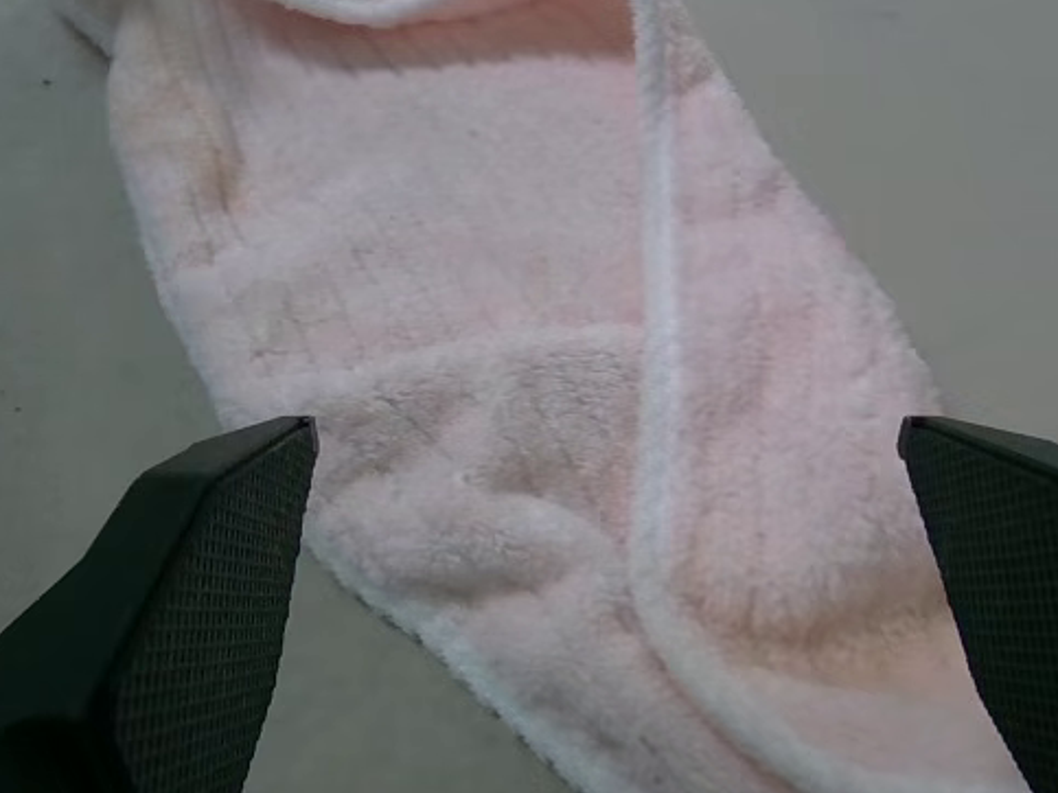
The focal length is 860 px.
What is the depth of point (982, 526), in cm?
8.5
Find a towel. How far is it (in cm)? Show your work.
Location: (485, 331)
Edges: (327, 566), (823, 216)
Size in the image = sqrt((823 - 327)^2 + (566 - 216)^2) = 607 px
Actual size ≈ 13.4 cm
Depth = focal length * actual size / size in the image = 860 * 13.4 / 607 = 19.0 cm
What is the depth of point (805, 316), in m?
0.183
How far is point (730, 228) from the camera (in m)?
0.198
